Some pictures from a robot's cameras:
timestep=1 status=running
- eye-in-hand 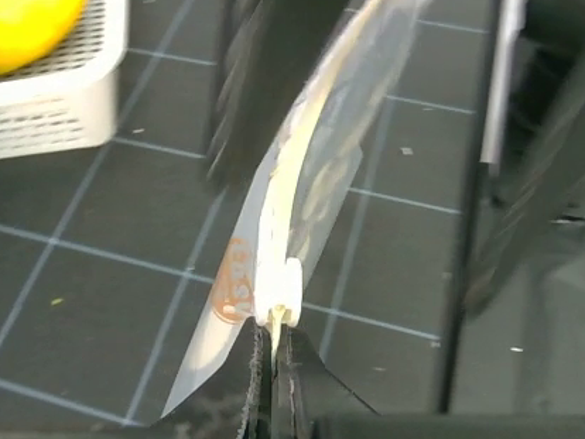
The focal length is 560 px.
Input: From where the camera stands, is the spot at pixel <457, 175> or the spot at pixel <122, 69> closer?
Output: spot at pixel <457, 175>
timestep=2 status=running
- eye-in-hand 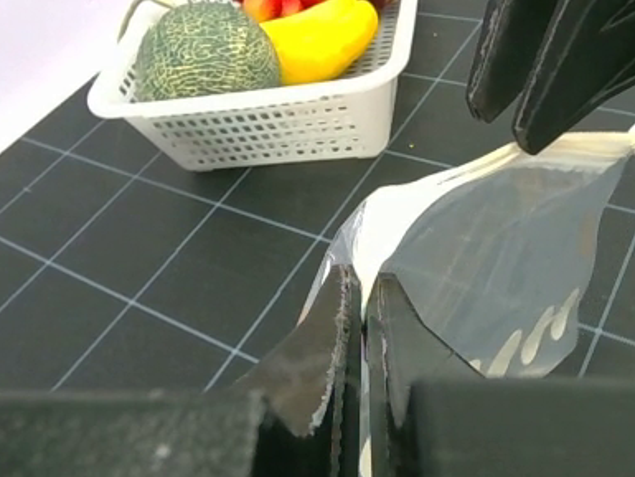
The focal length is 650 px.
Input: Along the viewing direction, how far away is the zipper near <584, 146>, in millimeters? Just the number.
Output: 189
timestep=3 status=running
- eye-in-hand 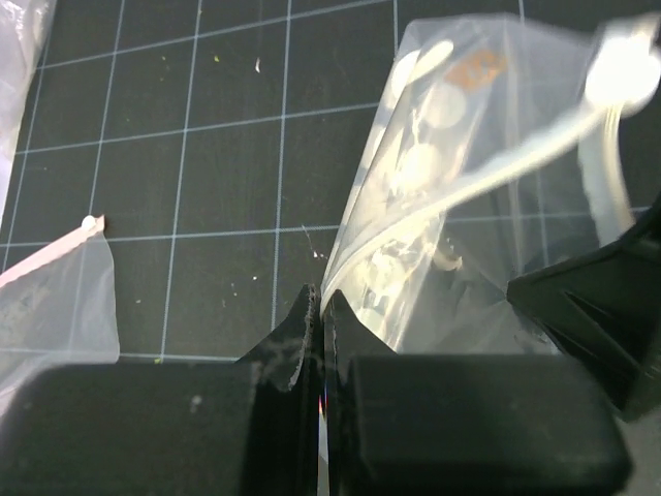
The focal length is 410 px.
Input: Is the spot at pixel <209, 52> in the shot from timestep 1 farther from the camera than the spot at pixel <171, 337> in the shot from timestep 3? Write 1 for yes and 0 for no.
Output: 1
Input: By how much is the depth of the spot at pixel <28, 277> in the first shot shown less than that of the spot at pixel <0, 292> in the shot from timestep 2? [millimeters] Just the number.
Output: 166
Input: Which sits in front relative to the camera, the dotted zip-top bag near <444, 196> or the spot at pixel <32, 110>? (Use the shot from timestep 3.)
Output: dotted zip-top bag near <444, 196>
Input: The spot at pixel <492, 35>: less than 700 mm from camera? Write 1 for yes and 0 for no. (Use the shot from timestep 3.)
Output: 1
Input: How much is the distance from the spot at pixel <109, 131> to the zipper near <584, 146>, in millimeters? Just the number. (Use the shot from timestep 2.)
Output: 580
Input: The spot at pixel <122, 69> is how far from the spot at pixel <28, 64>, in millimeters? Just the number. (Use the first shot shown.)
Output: 82
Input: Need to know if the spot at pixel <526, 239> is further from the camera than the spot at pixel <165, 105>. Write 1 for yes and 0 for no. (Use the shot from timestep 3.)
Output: 0
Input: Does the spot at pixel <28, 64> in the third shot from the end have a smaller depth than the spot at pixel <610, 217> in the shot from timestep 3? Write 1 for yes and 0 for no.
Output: 0
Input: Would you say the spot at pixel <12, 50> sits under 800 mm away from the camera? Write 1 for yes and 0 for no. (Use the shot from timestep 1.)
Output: 1
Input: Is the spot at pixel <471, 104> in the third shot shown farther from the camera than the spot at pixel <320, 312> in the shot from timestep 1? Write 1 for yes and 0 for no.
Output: 0
